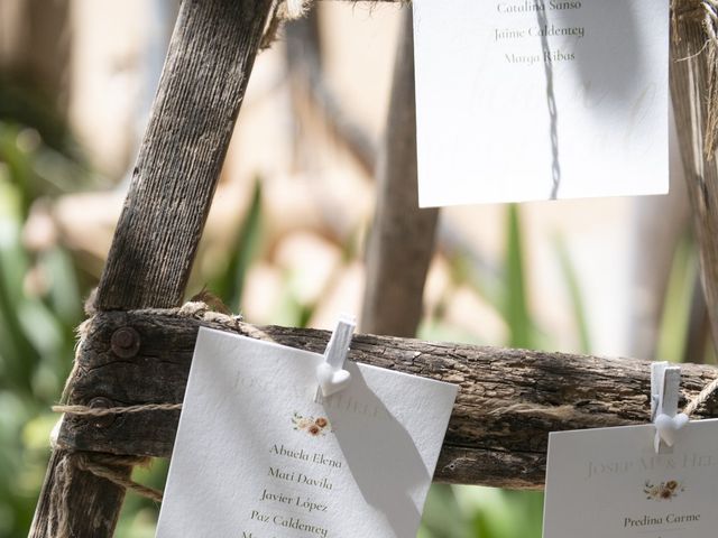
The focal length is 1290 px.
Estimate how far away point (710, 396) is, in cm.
53.6
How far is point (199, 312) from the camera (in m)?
0.528
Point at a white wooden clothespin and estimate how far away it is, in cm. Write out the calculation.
Pixel: (665, 402)
Edges: (664, 362), (668, 445)
Size in pixels = sqrt((668 - 664)^2 + (445 - 362)^2) = 83 px
True size: about 3.4 cm
Depth = focal length * true size / size in pixels = 1290 * 3.4 / 83 = 52.8 cm
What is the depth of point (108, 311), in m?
0.529
